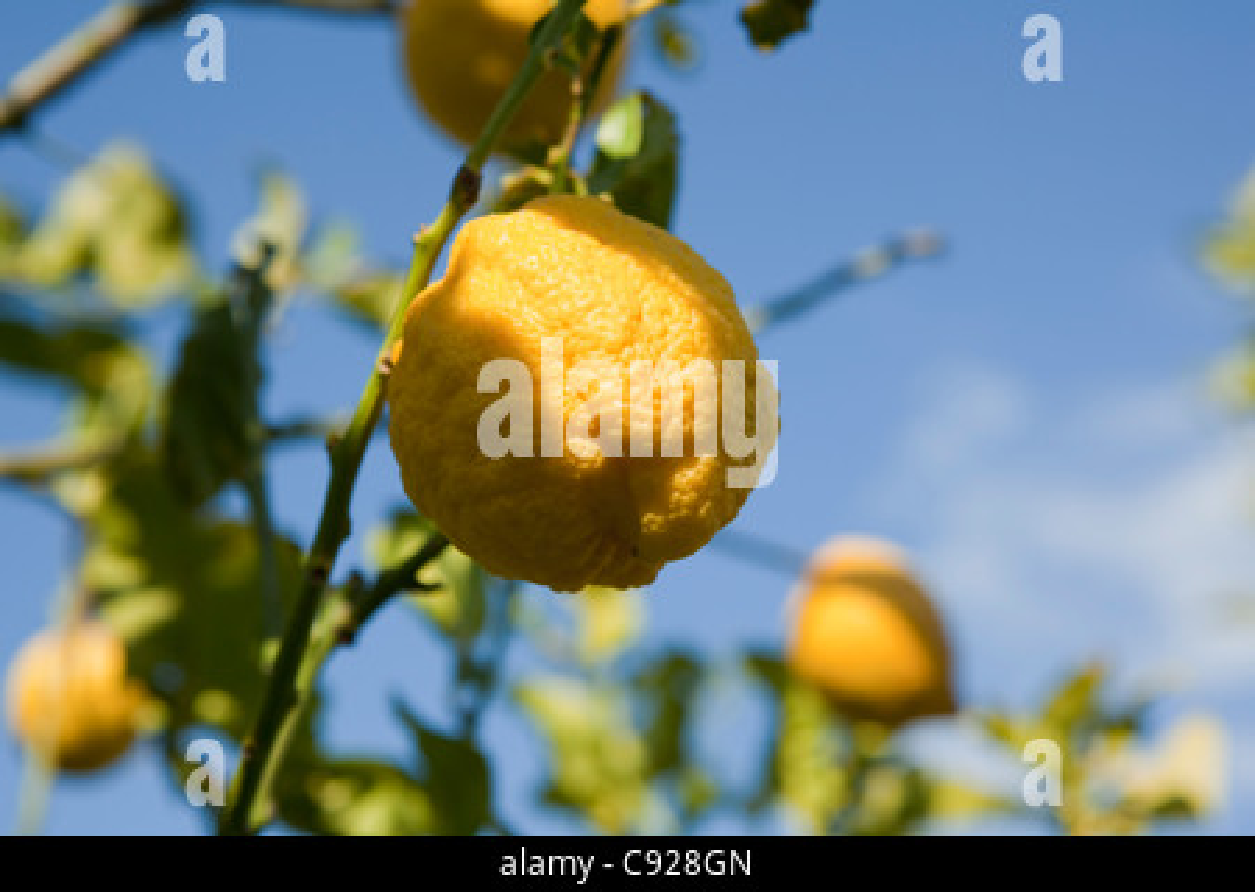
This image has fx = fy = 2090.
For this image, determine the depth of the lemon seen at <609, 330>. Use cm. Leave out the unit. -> 39.6
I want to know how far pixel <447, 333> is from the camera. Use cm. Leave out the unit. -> 39.5
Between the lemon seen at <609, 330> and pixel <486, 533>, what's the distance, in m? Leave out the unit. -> 0.045
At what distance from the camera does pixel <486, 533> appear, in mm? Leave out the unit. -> 393
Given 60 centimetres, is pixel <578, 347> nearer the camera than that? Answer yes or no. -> Yes
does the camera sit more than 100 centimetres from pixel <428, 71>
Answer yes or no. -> No
